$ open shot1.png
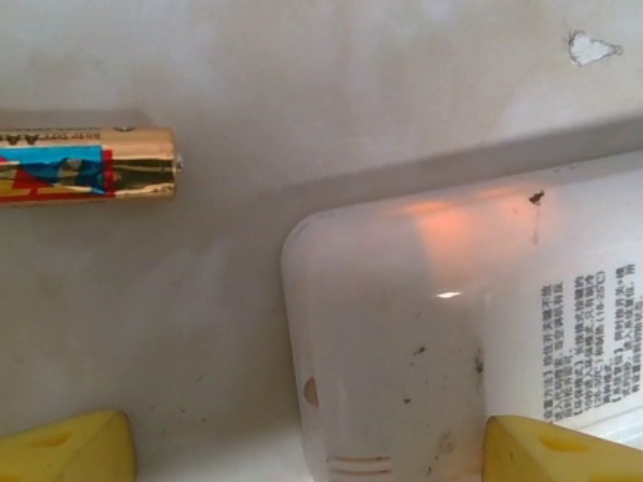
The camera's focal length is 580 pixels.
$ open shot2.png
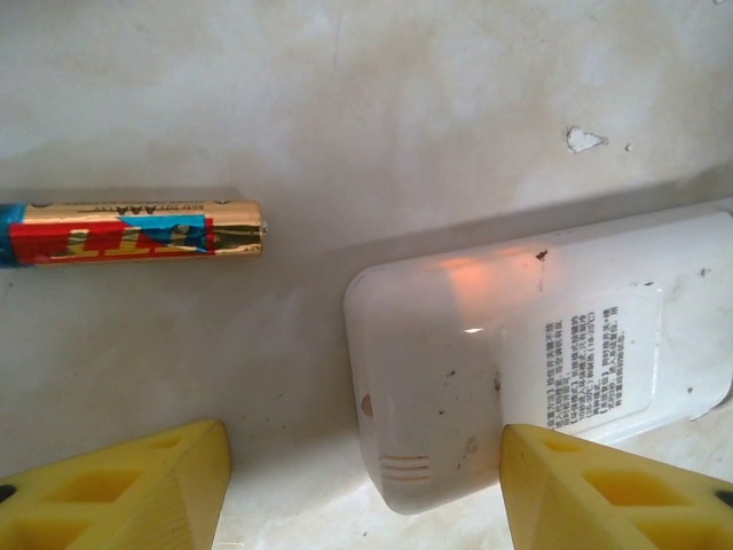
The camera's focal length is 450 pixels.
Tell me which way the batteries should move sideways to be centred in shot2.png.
right
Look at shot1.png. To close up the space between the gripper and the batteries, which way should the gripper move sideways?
left
